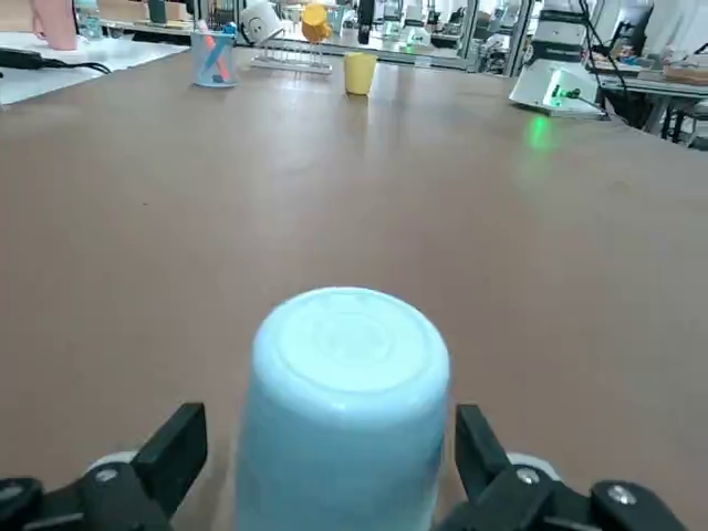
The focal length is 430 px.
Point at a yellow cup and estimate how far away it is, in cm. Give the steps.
Pixel: (360, 65)
Edges: (345, 73), (373, 73)
Size in the image = 373 - 345 = 28 px
Actual size ~ 6.4 cm
Distance from the camera = focal length * actual size / size in the image = 430 * 6.4 / 28 = 98.3 cm
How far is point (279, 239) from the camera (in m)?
0.345
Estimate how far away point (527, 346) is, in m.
0.261
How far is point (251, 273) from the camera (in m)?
0.297
